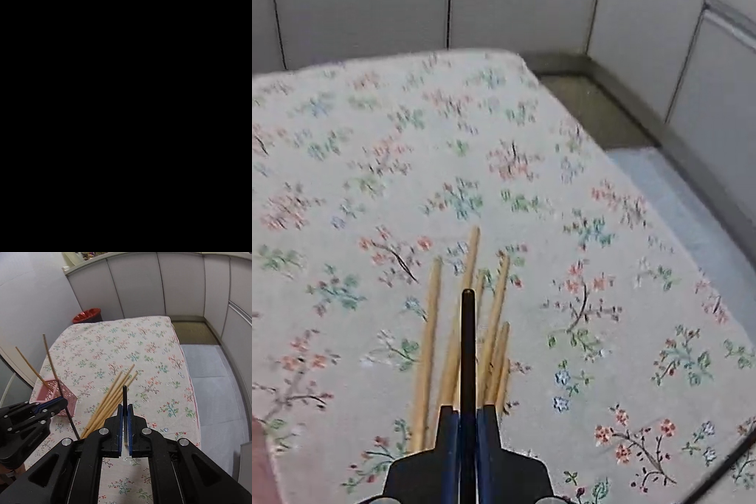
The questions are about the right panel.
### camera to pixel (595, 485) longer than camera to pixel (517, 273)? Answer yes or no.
no

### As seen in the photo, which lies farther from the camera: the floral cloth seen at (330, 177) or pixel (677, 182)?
pixel (677, 182)

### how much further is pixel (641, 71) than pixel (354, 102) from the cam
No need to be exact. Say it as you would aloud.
five hundred sixty-three millimetres

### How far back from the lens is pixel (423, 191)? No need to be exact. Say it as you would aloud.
three hundred seventy-seven millimetres

